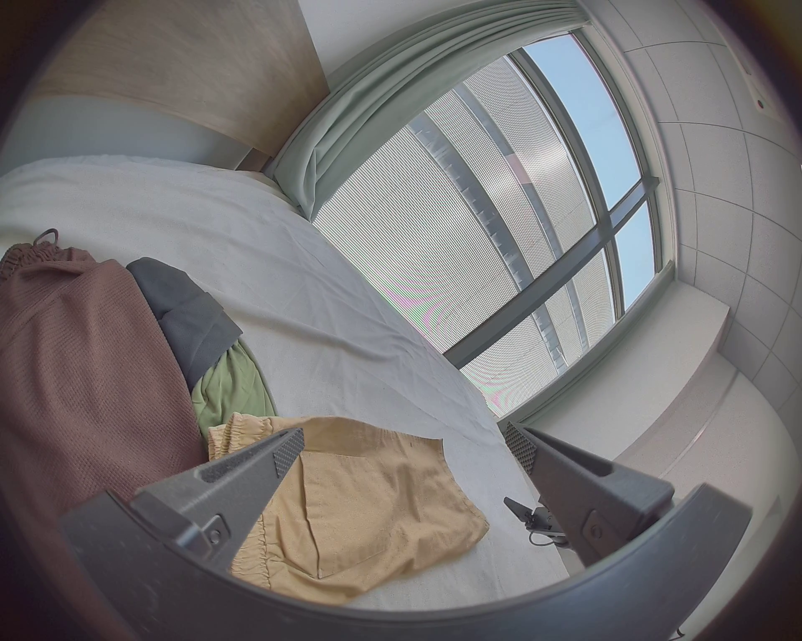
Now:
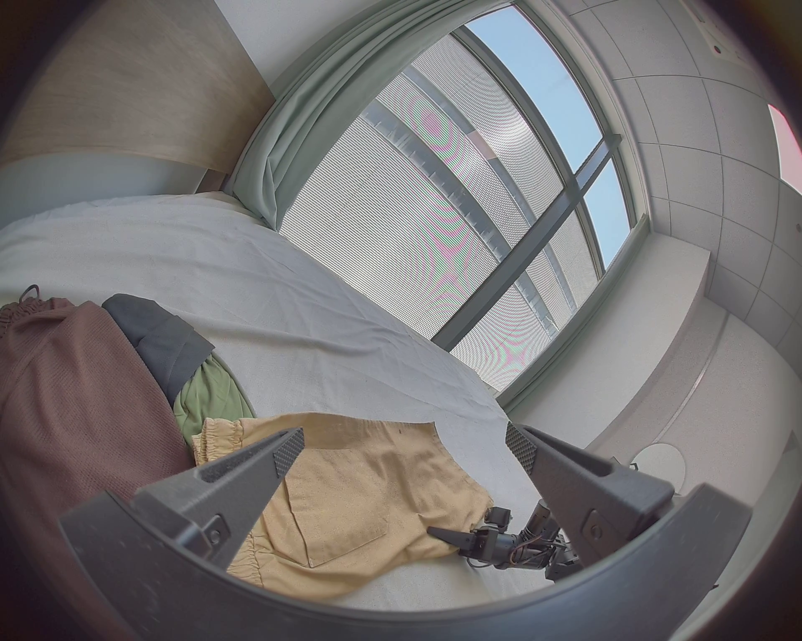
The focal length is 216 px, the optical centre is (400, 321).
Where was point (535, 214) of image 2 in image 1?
[562, 245]
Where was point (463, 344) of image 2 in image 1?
[471, 366]
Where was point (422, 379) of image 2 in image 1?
[432, 394]
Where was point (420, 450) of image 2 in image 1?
[428, 467]
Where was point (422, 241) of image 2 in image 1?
[450, 256]
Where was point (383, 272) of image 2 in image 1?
[407, 280]
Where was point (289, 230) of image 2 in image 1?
[322, 225]
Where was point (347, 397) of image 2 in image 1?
[364, 403]
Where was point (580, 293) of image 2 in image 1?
[595, 331]
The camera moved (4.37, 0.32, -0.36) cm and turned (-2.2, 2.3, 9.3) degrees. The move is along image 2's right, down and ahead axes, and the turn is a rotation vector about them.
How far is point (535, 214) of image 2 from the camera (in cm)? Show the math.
Same point in image 1: (562, 245)
Lens distortion: too large to triangulate
Depth ≈ 136.3 cm
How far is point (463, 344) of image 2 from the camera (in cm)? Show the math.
Same point in image 1: (471, 366)
Lens distortion: small
Without the rotation = (471, 366) rotated by (2.2, -2.3, -9.3) degrees = (467, 346)
Shift in x = 467 - 463 = 4 px, too small to triangulate
Depth ≈ 155.7 cm
